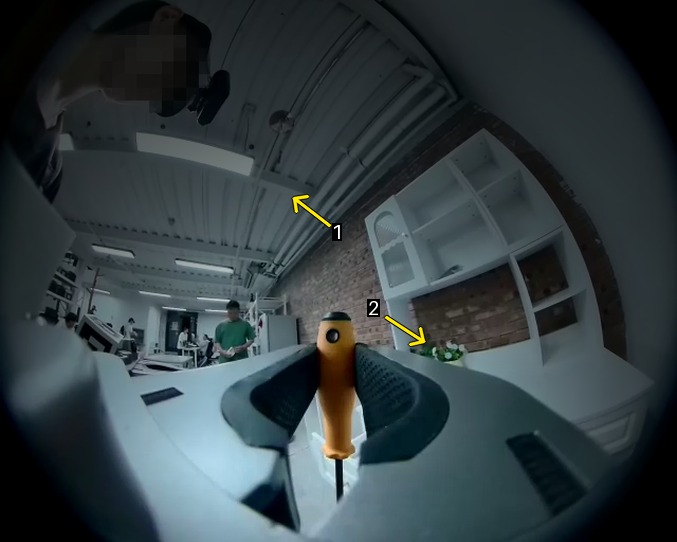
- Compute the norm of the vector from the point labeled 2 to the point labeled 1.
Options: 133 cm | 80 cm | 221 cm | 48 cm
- 221 cm
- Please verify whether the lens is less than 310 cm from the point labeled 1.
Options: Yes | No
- Yes
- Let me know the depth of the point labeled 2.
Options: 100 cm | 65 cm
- 100 cm
